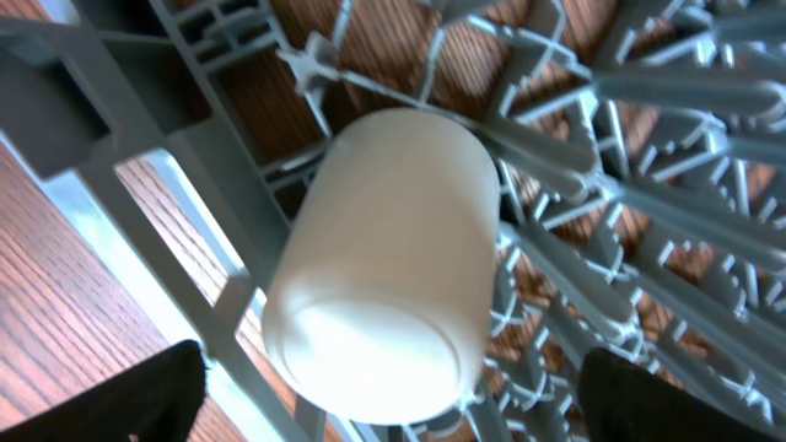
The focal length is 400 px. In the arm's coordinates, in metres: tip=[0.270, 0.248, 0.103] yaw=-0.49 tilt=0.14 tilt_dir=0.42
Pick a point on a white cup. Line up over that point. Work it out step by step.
White cup: at (387, 264)
Where the gripper would land: (390, 363)
Offset right in the image ≈ -0.001 m
Offset up in the image ≈ 0.025 m
Image right, in the arm's axes = (cos(yaw), sin(yaw)) = (cos(-0.49), sin(-0.49)) = (0.882, -0.471)
Image up, in the arm's axes = (-sin(yaw), cos(yaw)) = (0.471, 0.882)
Move = offset right × image right + offset up × image up = -0.001 × (0.882, -0.471) + 0.025 × (0.471, 0.882) = (0.011, 0.023) m
Goal = tip + move = (0.270, 0.248) + (0.011, 0.023) = (0.281, 0.271) m
Length of the move = √(0.011² + 0.023²) = 0.025 m
Lined up before moving (within 0.02 m)? 0.025 ≥ 0.02, so no
